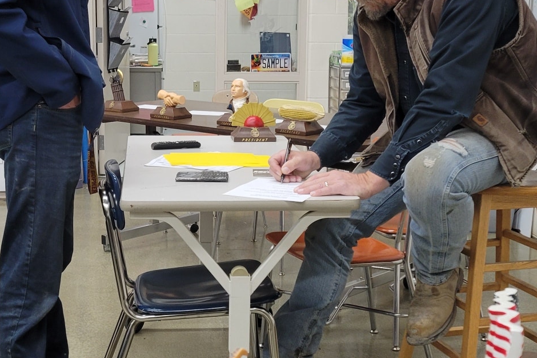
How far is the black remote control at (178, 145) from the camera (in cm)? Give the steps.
Opposite edges: (151, 145), (200, 143)
Actual size across the line of sight ~ 18.2 cm
Size in the image = sqrt((200 - 151)**2 + (145 - 143)**2) = 49 px
Focal length ~ 720 px
Depth = focal length * actual size / size in the image = 720 * 18.2 / 49 = 267.4 cm
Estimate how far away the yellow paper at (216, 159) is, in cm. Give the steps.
Opposite edges: (165, 158), (268, 160)
Actual size across the line of sight ~ 34.1 cm
Size in the image = sqrt((268 - 165)**2 + (160 - 158)**2) = 103 px
Depth = focal length * actual size / size in the image = 720 * 34.1 / 103 = 238.4 cm
